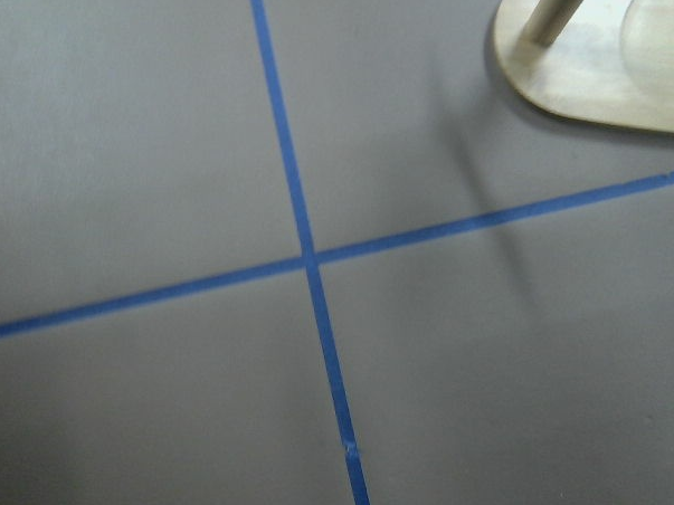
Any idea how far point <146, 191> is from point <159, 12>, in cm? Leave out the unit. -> 14.3
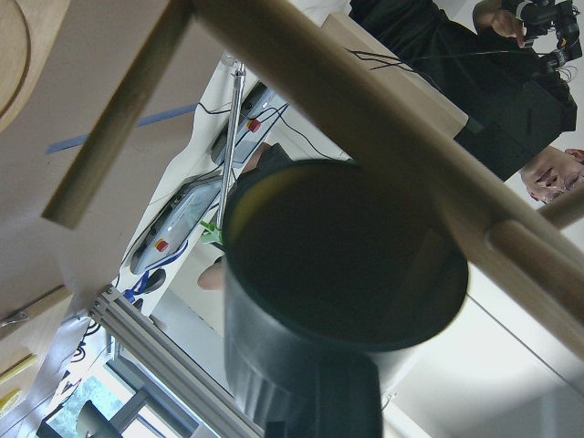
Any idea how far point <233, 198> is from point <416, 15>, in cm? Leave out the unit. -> 129.9
